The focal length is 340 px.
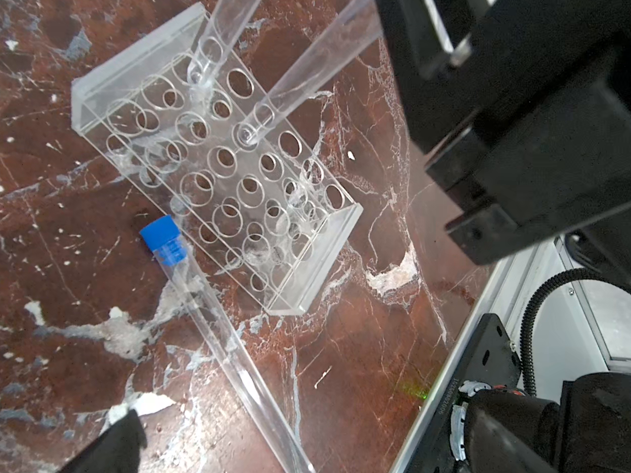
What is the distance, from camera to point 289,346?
0.667 ft

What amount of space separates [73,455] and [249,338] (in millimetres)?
89

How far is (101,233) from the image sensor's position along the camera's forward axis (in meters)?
0.15

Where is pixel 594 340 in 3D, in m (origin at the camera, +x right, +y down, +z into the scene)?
(0.397, 0.139, 0.493)

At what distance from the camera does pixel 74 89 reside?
15.2cm

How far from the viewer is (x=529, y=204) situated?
7.5cm

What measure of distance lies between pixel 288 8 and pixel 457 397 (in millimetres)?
307

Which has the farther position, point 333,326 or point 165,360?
point 333,326

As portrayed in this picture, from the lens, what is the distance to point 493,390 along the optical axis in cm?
26.9

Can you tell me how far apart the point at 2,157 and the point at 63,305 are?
0.206 ft

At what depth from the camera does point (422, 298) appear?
0.28 metres

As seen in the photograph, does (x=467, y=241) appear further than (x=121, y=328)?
No

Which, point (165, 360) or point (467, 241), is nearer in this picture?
point (467, 241)

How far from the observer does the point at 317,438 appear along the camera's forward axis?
204 mm

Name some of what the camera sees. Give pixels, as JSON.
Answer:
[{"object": "clear perforated rack", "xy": [215, 174]}]

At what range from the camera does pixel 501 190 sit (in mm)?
78

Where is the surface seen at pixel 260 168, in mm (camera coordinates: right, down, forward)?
(-34, -39, 209)

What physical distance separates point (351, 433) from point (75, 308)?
17.5 centimetres
